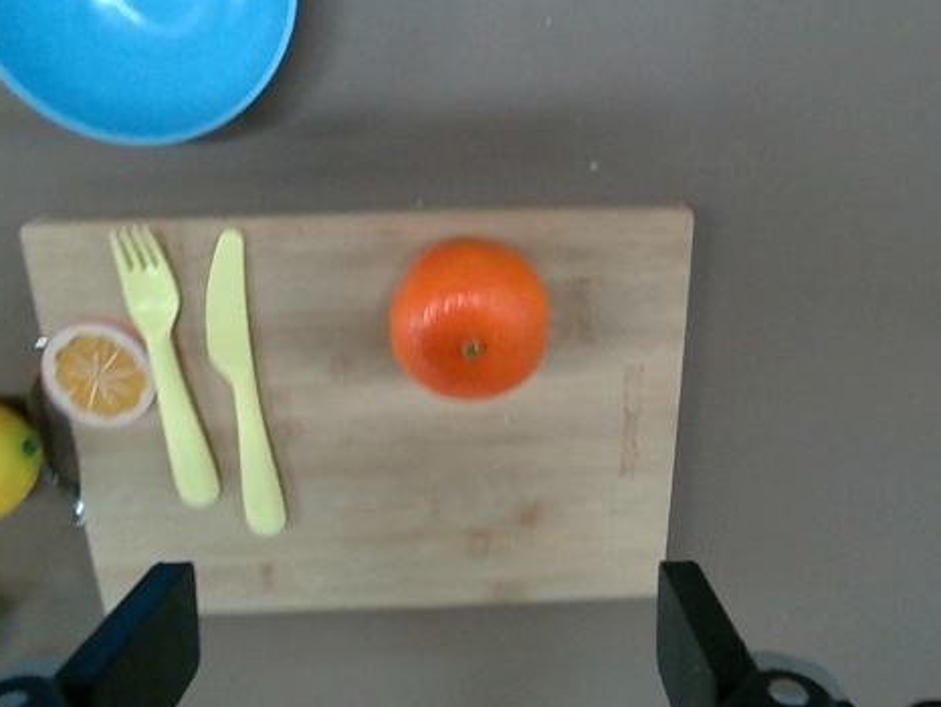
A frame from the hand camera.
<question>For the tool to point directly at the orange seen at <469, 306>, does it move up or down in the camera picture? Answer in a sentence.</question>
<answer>Camera frame says up.</answer>
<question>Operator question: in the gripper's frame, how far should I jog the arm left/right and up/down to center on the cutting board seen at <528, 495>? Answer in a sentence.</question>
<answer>The gripper should go 1.5 inches to the right and 3.2 inches down.</answer>
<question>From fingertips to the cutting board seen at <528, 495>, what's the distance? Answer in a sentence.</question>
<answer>I estimate 11.1 inches.</answer>
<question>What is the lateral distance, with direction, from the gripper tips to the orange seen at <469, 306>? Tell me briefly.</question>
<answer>Something like 0.2 inches to the right.</answer>
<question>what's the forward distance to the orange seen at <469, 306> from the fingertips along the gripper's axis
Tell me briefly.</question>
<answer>Approx. 7.1 inches.</answer>
